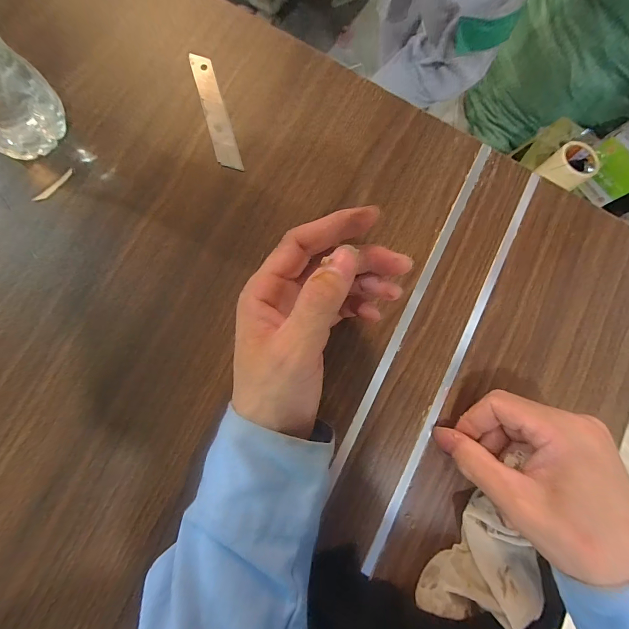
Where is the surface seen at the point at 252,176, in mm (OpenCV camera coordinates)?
(-49, -109, 264)

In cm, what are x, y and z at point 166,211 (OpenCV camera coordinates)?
(-11.3, -7.9, 25.5)

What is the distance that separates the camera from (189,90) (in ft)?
0.877

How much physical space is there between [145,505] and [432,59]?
938 millimetres

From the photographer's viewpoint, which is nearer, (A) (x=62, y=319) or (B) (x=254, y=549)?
(B) (x=254, y=549)

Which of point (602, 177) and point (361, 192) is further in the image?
point (602, 177)

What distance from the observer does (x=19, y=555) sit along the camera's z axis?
21.3 centimetres

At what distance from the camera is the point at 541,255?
28.1cm

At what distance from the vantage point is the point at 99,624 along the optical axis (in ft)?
0.701

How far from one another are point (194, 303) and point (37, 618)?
22.0 centimetres

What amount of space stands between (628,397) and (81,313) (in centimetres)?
42.8

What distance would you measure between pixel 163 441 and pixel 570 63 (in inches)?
54.91

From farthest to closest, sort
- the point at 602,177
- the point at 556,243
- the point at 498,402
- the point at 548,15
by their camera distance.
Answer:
1. the point at 548,15
2. the point at 602,177
3. the point at 556,243
4. the point at 498,402

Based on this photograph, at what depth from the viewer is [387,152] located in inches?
11.01

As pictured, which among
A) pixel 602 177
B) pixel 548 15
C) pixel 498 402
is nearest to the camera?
pixel 498 402

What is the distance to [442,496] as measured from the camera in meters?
0.245

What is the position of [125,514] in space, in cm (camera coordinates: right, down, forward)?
(-12.6, 13.3, 22.3)

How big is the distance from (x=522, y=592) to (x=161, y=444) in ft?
0.845

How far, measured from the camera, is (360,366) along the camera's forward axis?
0.254 meters

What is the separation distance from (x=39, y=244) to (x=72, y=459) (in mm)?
152

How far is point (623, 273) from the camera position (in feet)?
0.951

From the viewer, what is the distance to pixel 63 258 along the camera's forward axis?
24.2cm

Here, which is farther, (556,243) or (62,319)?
(556,243)
